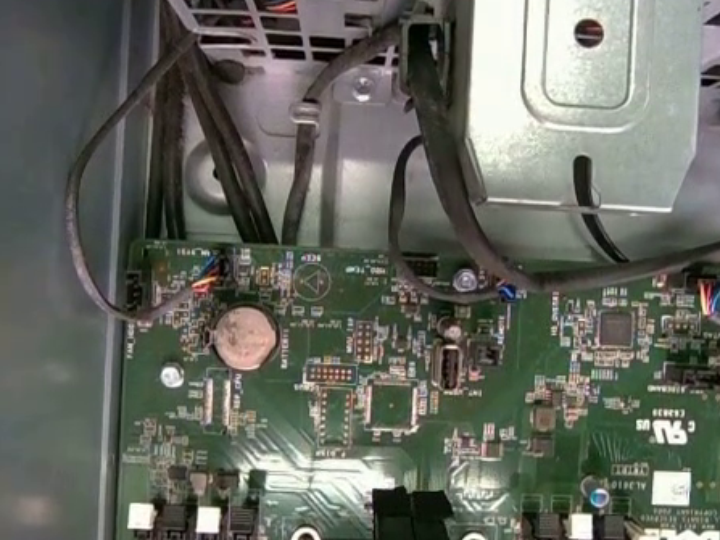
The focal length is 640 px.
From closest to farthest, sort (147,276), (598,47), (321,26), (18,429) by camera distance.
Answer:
1. (598,47)
2. (18,429)
3. (321,26)
4. (147,276)

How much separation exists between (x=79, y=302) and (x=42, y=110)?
5.5 centimetres

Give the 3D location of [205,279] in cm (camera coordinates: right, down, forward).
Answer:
(-4.5, 0.3, 18.8)

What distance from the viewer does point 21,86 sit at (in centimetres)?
14.5

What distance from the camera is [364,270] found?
8.28 inches

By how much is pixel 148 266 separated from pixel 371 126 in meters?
0.089

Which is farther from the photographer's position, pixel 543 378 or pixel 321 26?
pixel 543 378

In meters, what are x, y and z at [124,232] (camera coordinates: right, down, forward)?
(-0.076, -0.012, 0.206)

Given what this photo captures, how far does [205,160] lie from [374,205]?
0.061 metres

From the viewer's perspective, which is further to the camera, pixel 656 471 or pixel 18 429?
pixel 656 471

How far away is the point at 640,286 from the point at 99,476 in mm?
187

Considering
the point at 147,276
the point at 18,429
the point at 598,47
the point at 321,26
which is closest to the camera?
the point at 598,47

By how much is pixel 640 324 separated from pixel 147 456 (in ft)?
0.557

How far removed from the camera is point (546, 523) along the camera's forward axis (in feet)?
0.658

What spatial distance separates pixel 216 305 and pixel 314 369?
38mm

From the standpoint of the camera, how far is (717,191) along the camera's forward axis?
226mm

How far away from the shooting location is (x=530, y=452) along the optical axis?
212 mm

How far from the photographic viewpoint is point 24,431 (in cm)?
15.4

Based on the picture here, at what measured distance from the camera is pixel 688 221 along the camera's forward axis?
0.741ft

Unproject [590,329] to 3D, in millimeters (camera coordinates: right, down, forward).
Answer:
(77, 20, 212)

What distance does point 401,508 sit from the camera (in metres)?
0.143

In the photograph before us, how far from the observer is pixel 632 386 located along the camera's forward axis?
0.212 metres

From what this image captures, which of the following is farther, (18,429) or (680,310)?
(680,310)
